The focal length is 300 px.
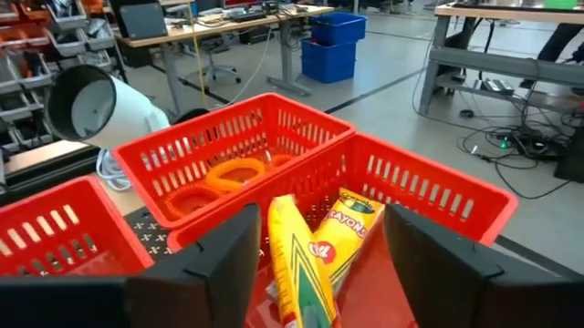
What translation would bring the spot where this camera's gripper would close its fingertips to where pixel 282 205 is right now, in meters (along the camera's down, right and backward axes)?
(0.006, -0.017, -0.070)

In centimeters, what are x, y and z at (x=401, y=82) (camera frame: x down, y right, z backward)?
(-90.6, 119.1, -321.5)

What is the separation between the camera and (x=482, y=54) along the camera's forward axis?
217.6 cm

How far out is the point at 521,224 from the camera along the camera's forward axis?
150.0 cm

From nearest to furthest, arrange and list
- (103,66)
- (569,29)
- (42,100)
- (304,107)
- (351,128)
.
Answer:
(351,128) → (304,107) → (42,100) → (103,66) → (569,29)

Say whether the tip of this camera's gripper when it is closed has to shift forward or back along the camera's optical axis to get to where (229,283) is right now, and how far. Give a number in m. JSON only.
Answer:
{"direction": "back", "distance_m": 0.038}

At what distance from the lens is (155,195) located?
23.5 centimetres

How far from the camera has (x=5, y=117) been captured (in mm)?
1627

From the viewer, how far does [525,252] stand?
136.0 centimetres

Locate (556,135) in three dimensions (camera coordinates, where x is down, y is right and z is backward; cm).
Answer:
(-21.5, 187.2, -208.3)

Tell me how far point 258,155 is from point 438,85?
2.695m

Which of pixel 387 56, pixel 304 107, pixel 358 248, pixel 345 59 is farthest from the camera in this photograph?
pixel 387 56

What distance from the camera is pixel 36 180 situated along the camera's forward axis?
49.6 cm

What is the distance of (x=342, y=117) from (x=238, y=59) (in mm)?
2137

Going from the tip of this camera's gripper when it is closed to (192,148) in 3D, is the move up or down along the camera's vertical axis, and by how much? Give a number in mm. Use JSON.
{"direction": "up", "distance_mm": 34}

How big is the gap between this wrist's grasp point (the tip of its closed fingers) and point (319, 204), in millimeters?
118

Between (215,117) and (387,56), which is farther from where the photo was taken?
(387,56)

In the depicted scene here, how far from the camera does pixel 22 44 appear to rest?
5.292 ft

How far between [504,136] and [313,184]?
250.7cm

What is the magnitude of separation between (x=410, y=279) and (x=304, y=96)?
10.002 feet

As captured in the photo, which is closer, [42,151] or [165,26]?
[42,151]

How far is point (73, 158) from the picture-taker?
548 mm

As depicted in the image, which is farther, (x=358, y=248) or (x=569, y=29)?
(x=569, y=29)

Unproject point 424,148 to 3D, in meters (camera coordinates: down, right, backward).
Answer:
(-0.126, 0.959, -2.143)

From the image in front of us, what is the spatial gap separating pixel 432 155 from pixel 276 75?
2.149m

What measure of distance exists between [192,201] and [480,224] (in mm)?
209

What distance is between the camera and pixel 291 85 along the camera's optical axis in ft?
10.408
